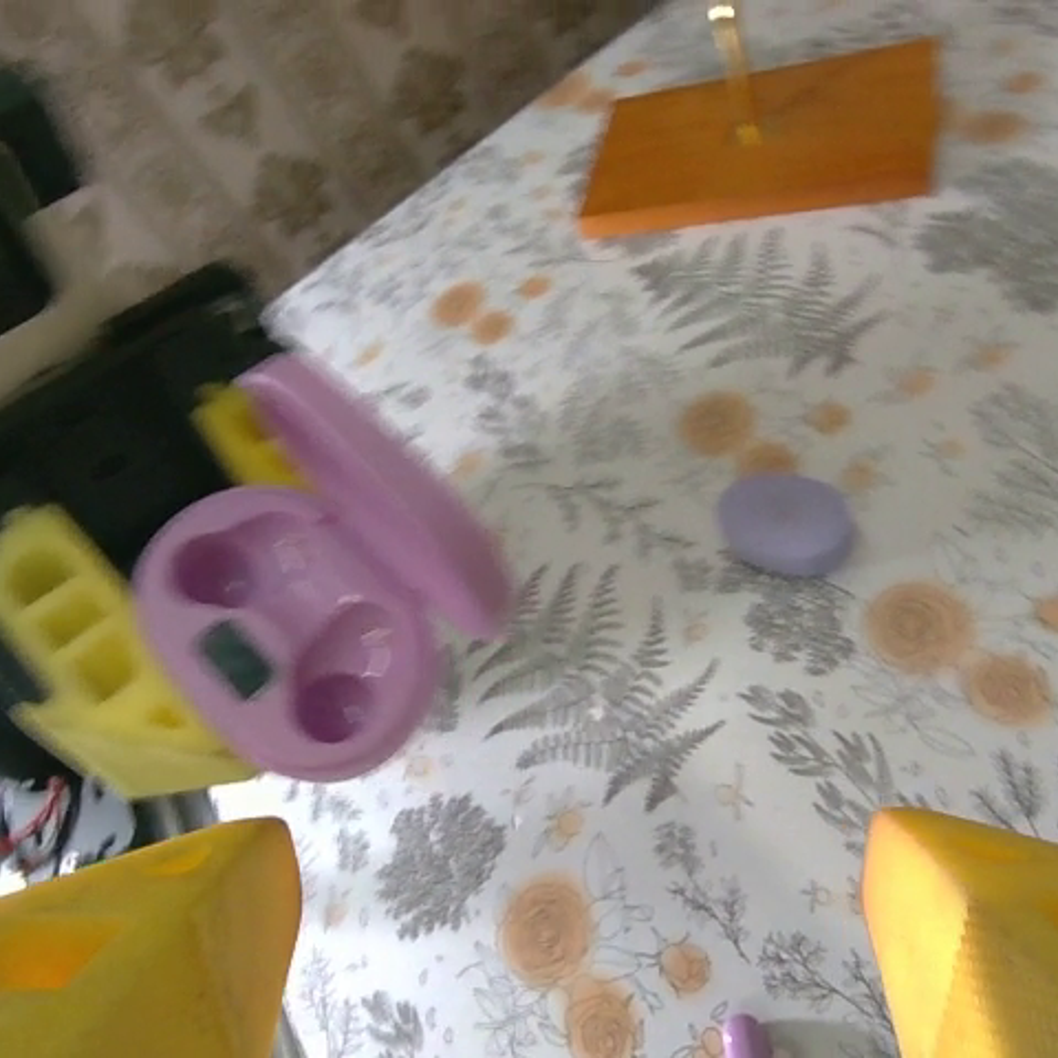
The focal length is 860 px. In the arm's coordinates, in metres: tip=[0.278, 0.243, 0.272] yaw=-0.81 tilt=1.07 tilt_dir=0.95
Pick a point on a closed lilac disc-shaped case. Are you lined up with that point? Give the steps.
Closed lilac disc-shaped case: pixel (785, 525)
Spot straight below the gripper: (826, 1030)
Error right in the picture ≈ 0.019 m, ignoring height (the point only appears left of the landing spot because of the viewpoint)
Error up in the picture ≈ 0.186 m
Picture right, in the arm's axes = (cos(yaw), sin(yaw)) = (cos(-0.81), sin(-0.81)) = (0.689, -0.724)
Picture up, in the arm's axes = (-sin(yaw), cos(yaw)) = (0.724, 0.689)
Move = error right × picture right + error up × picture up = 0.019 × (0.689, -0.724) + 0.186 × (0.724, 0.689) = (0.148, 0.114) m
Target = tip + move = (0.278, 0.243) + (0.148, 0.114) = (0.426, 0.357) m
Distance to move = √(0.148² + 0.114²) = 0.187 m
Lined up (within 0.02 m)? 0.187 ≥ 0.02, so no
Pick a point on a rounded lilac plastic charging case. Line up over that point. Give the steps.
Rounded lilac plastic charging case: pixel (300, 629)
Spot straight below the gripper: (826, 1030)
Error right in the picture ≈ -0.057 m
Error up in the picture ≈ 0.047 m
Picture right, in the arm's axes = (cos(yaw), sin(yaw)) = (cos(-0.81), sin(-0.81)) = (0.689, -0.724)
Picture up, in the arm's axes = (-sin(yaw), cos(yaw)) = (0.724, 0.689)
Move = error right × picture right + error up × picture up = -0.057 × (0.689, -0.724) + 0.047 × (0.724, 0.689) = (-0.005, 0.074) m
Target = tip + move = (0.278, 0.243) + (-0.005, 0.074) = (0.273, 0.317) m
Distance to move = √((-0.005)² + 0.074²) = 0.074 m
Lined up already (within 0.02 m)? 0.074 ≥ 0.02, so no
